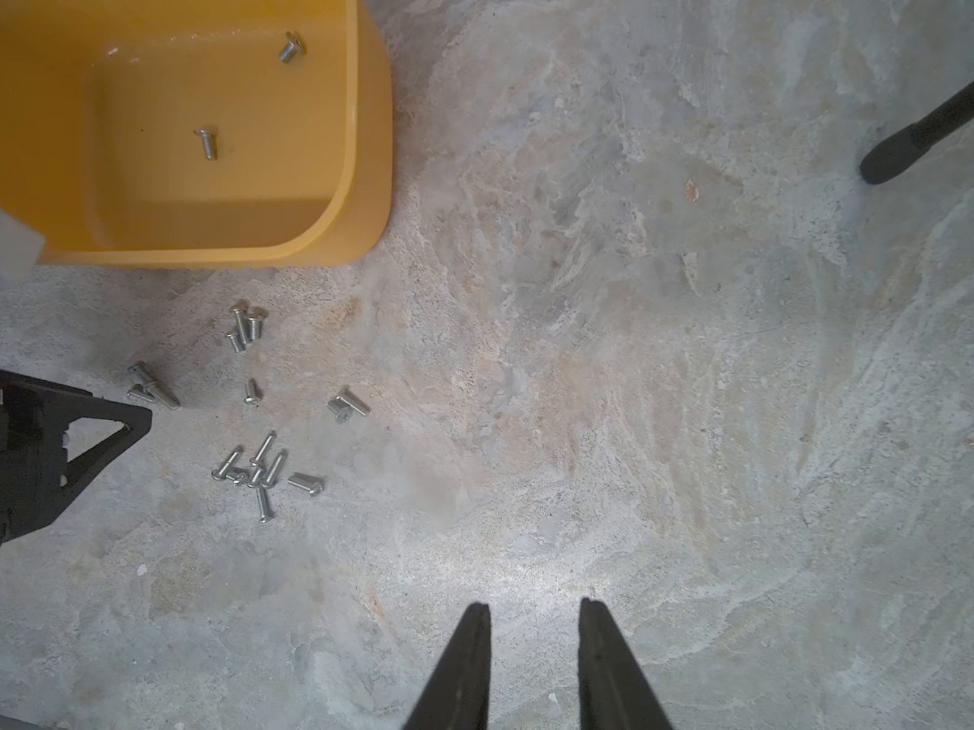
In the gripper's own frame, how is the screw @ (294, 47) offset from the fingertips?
It's 15.3 centimeters to the left, 15.1 centimeters up and 25.4 centimeters forward.

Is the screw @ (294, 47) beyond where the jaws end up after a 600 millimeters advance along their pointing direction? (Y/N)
N

